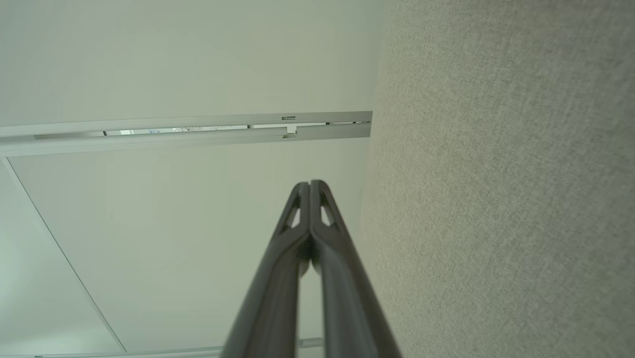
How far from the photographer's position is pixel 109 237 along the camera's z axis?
0.832 metres

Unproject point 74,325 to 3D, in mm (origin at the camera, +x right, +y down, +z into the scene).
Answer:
(-893, 541, 1003)

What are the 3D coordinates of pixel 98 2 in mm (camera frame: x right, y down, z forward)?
(-449, -363, 539)

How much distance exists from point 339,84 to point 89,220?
79.9 centimetres

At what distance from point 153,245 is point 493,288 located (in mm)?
928

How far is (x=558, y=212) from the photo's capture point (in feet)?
0.466

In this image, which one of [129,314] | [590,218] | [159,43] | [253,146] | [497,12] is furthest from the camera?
[129,314]

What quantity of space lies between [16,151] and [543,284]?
1019 mm

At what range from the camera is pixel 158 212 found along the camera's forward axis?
0.810 m

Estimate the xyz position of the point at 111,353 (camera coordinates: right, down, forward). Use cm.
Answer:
(-82.9, 70.4, 111.5)

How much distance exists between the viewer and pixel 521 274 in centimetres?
16.7

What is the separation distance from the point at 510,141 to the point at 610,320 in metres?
0.092

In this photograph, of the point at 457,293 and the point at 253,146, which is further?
the point at 253,146

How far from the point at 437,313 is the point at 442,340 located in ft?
0.070

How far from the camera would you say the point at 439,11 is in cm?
22.2

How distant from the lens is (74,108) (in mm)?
643

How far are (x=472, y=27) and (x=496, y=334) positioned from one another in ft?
0.646

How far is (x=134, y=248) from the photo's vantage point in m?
0.864

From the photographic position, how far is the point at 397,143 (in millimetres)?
317

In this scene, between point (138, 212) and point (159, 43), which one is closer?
point (159, 43)

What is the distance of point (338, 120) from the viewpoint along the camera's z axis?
75.4 cm

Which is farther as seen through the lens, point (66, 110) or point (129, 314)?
point (129, 314)

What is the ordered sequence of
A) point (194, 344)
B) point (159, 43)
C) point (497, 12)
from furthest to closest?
point (194, 344), point (159, 43), point (497, 12)
